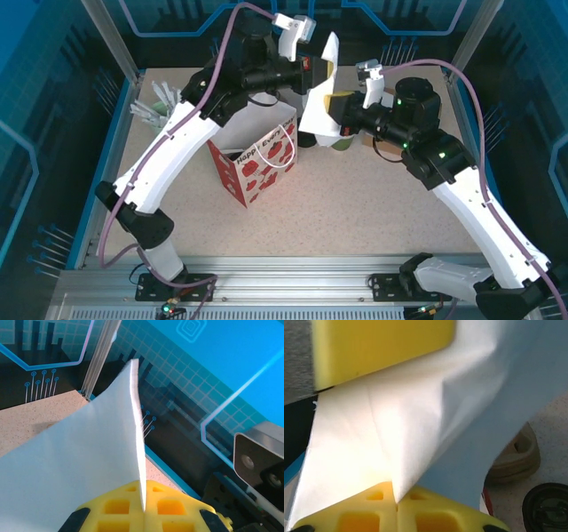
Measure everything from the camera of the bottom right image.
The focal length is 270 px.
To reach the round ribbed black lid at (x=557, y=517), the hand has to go right.
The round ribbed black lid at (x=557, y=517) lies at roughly 38 cm from the camera.
